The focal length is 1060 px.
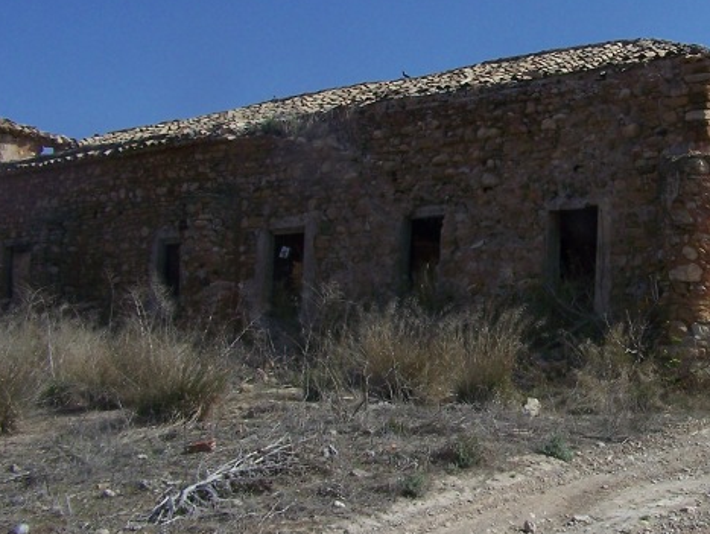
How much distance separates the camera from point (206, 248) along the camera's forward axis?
48.6 feet

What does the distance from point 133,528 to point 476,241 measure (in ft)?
22.4

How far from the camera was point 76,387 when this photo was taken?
9.88 metres

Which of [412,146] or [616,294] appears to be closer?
[616,294]

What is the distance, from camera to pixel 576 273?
11738mm

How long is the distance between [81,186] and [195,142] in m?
2.65

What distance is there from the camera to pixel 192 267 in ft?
49.0

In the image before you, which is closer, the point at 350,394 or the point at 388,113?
the point at 350,394

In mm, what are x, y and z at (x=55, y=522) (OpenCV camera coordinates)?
(-1743, 1493, 6360)

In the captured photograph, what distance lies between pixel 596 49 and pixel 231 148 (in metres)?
5.21

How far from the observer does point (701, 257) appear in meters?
10.3

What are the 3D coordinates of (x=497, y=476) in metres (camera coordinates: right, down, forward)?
(0.98, 1.44, 7.20)

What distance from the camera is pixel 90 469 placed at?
23.8 feet

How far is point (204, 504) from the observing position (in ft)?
21.4

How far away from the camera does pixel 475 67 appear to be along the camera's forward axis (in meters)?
15.2

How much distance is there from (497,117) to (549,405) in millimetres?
4033

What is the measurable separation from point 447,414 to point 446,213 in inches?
174

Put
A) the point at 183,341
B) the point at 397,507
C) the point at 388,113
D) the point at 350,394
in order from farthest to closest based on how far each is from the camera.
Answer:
the point at 388,113 → the point at 183,341 → the point at 350,394 → the point at 397,507

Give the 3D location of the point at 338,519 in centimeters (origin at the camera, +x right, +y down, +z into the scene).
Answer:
(-10, 150, 632)

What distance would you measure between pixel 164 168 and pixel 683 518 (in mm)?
11022

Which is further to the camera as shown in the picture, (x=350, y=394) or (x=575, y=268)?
(x=575, y=268)

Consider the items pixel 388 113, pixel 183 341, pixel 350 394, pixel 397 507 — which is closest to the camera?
pixel 397 507

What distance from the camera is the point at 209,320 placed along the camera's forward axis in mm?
14253
